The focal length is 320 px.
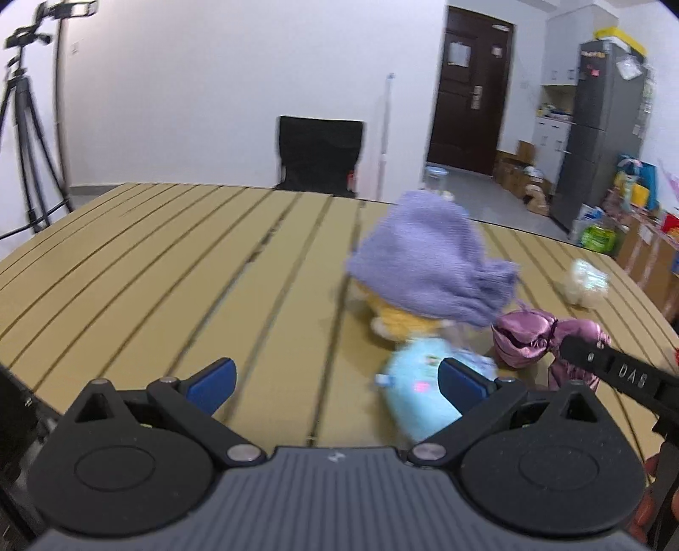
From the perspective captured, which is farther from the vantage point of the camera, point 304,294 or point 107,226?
point 107,226

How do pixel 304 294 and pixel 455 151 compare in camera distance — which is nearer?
pixel 304 294

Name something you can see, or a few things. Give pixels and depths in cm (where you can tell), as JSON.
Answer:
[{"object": "black chair", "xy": [318, 154], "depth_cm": 121.0}, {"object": "grey fridge", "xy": [602, 126]}, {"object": "dark brown door", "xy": [466, 94], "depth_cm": 312.0}, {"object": "slatted tan bench", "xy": [169, 254], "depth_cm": 36.1}, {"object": "purple knitted cover", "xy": [424, 262], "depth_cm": 22.5}]

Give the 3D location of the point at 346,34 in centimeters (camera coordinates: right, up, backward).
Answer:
(4.0, 130.6, -127.8)

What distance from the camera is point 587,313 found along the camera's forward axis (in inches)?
13.10

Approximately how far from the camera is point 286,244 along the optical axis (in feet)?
1.341

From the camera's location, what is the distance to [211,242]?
1.302 feet

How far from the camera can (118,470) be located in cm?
4.3

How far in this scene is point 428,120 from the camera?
1475 mm

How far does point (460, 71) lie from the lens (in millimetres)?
2984

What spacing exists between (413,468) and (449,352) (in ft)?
0.545

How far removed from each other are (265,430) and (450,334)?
0.484 feet

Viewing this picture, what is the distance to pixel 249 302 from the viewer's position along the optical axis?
0.982 feet

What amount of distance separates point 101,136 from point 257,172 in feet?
4.582

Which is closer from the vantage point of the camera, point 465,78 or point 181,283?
point 181,283

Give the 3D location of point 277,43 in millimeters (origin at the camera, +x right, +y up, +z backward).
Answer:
(-332, 1308, -1336)

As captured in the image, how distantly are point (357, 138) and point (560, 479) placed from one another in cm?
128.2

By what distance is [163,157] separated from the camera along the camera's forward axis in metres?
1.759
